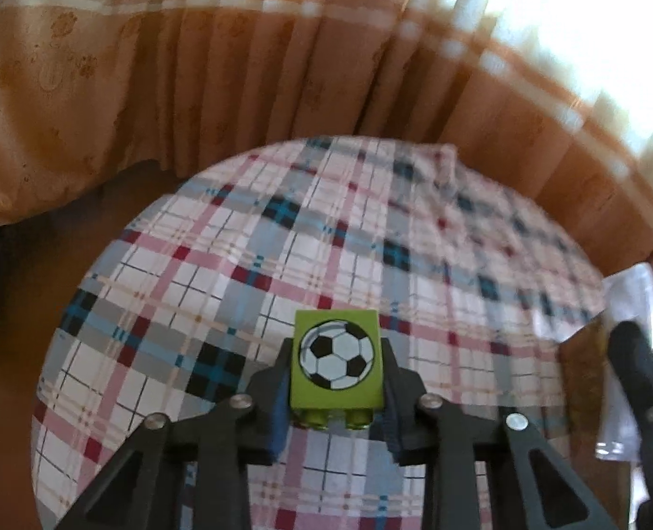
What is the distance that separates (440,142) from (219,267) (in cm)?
48.3

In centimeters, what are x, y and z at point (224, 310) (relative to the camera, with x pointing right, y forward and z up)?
(-4.9, 13.1, -2.1)

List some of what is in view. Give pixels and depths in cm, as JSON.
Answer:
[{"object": "plaid-clothed counter", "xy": [202, 282], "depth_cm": 13.6}, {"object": "green block", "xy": [336, 360], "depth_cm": 9.5}]

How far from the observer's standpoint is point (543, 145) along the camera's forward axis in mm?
365

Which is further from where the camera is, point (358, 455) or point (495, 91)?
point (495, 91)

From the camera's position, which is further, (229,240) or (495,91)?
(495,91)

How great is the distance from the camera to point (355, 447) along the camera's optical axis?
0.109 metres

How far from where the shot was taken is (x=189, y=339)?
4.58 inches

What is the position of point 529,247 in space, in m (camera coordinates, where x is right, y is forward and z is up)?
(0.215, 0.254, 0.020)

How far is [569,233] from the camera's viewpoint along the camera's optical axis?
409 mm

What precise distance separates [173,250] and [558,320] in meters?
0.305

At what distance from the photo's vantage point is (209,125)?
2.409 feet

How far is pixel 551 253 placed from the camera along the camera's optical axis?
0.263 m

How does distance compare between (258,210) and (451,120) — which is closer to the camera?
(258,210)

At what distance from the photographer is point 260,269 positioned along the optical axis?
0.152 metres

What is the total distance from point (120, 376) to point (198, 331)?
4.3cm

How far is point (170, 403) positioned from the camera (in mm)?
96

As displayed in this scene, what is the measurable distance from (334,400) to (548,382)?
0.591ft
